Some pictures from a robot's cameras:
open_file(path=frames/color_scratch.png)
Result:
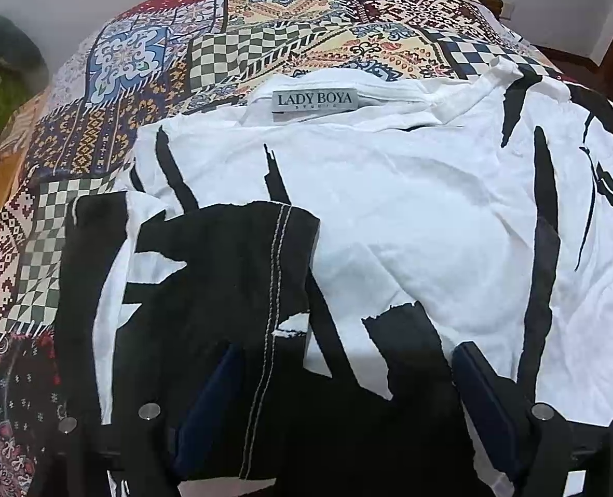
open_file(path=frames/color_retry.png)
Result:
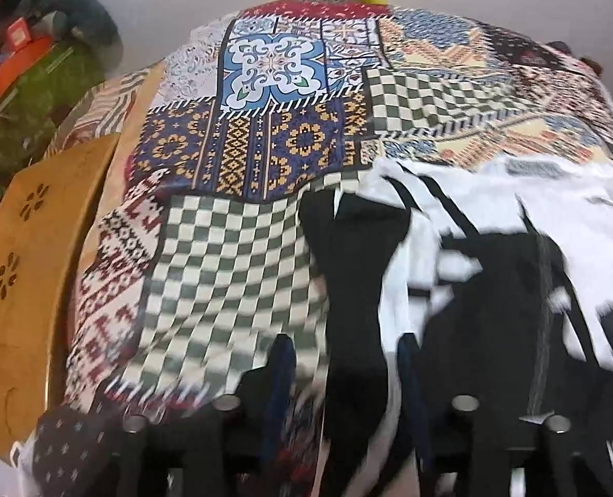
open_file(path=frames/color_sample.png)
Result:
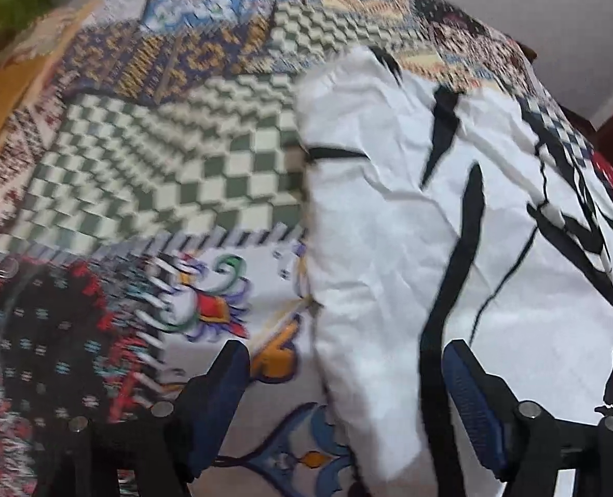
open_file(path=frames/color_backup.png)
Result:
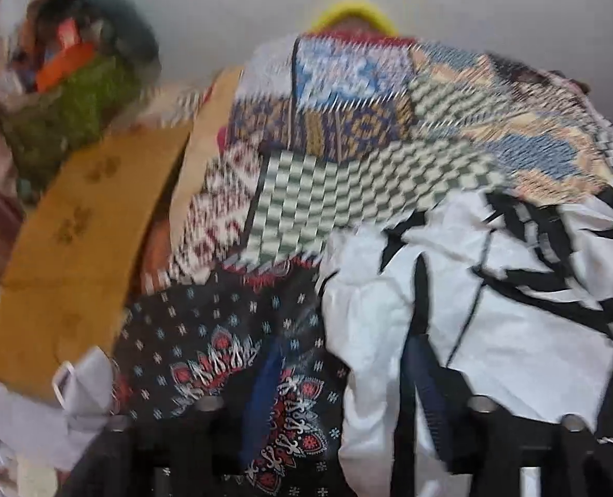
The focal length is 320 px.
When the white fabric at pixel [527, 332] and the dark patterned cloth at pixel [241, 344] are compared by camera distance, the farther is the dark patterned cloth.
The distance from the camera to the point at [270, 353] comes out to 4.4 in.
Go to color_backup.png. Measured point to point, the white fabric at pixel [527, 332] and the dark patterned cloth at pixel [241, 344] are 6.8 in apart.
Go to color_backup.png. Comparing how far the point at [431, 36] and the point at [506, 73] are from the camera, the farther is the point at [431, 36].
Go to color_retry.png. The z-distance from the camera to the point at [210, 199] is 11.6 in.
